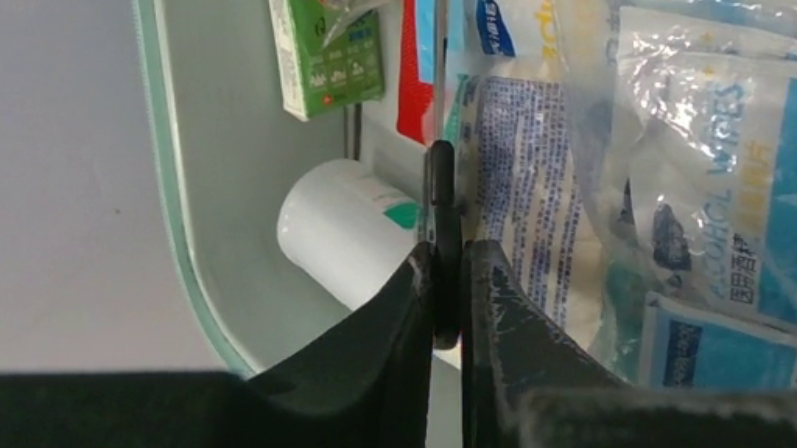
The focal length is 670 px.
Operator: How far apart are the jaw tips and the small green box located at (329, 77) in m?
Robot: Roughly 0.114 m.
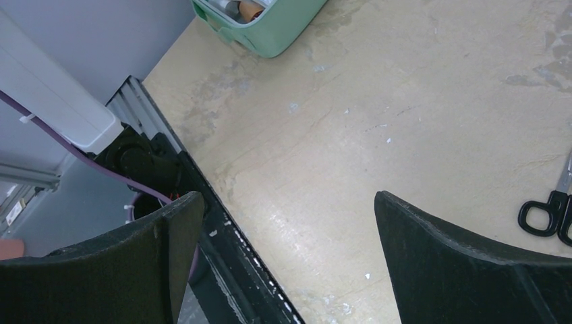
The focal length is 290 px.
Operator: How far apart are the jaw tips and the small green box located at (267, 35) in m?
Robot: Roughly 0.354 m.
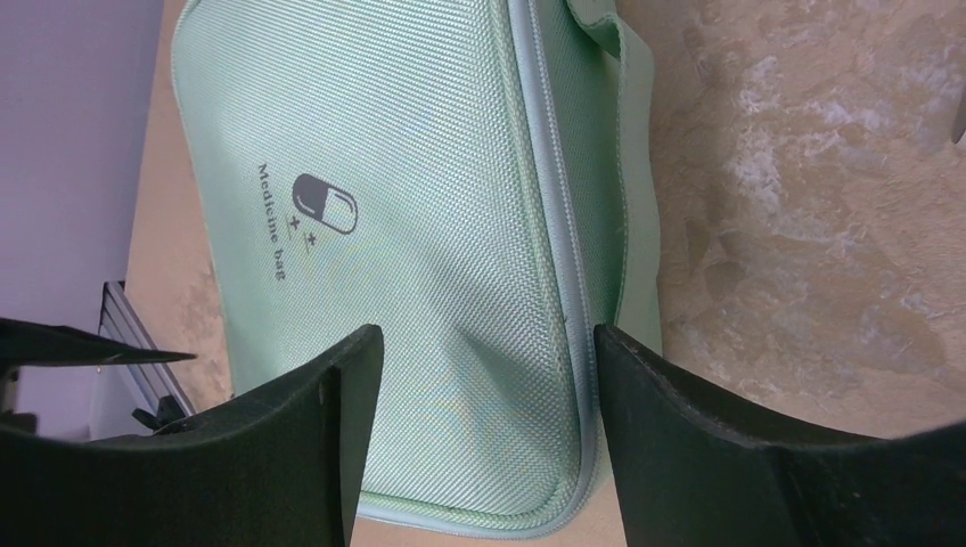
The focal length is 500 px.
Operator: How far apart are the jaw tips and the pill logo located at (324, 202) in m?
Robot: Roughly 0.082 m.
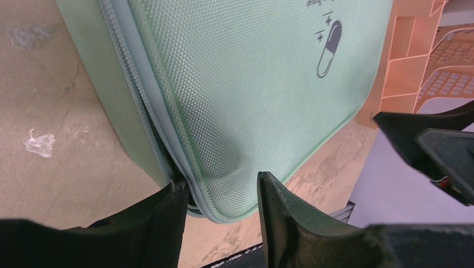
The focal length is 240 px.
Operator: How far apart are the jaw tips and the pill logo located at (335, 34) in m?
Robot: Roughly 0.129 m.
